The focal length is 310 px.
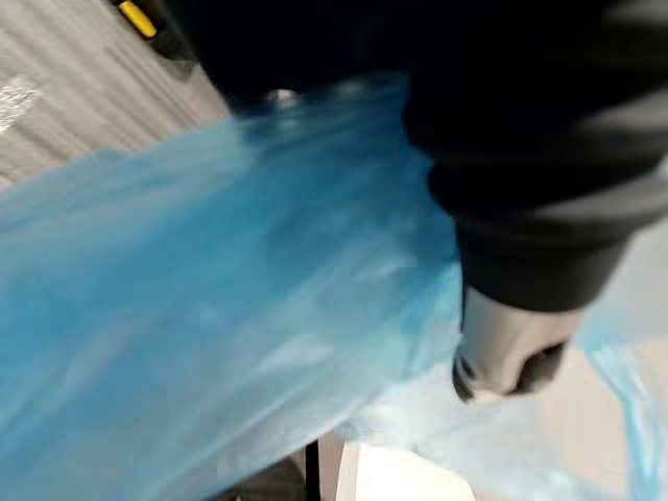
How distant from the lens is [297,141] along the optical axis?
0.311 feet

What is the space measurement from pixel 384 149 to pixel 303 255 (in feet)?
0.12

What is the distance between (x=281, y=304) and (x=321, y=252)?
1.9 cm

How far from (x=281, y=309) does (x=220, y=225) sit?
30 mm

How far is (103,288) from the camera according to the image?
0.09 metres

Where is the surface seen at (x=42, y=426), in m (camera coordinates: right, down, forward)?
(-0.079, 0.044, 0.080)

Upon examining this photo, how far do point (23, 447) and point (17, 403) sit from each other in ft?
0.04

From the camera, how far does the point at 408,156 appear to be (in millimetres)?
86

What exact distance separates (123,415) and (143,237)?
1.96 inches

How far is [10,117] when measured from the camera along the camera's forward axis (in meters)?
0.66

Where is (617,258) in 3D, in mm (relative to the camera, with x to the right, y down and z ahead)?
(50, 0, 59)

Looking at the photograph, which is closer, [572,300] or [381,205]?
[572,300]

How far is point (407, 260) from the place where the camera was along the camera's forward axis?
89 mm

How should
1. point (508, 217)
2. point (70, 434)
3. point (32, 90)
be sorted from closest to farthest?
1. point (508, 217)
2. point (70, 434)
3. point (32, 90)

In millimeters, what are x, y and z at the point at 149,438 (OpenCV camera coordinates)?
(-55, 51, 87)

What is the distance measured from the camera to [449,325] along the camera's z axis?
96mm

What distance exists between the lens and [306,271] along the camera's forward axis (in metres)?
0.09

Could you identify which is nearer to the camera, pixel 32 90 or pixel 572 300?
pixel 572 300

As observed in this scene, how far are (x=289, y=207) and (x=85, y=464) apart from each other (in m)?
0.09

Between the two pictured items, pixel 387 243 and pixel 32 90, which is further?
pixel 32 90

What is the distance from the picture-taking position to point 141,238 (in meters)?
0.09

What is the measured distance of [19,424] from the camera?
0.260 ft

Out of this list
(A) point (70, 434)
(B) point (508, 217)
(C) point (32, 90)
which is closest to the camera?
(B) point (508, 217)
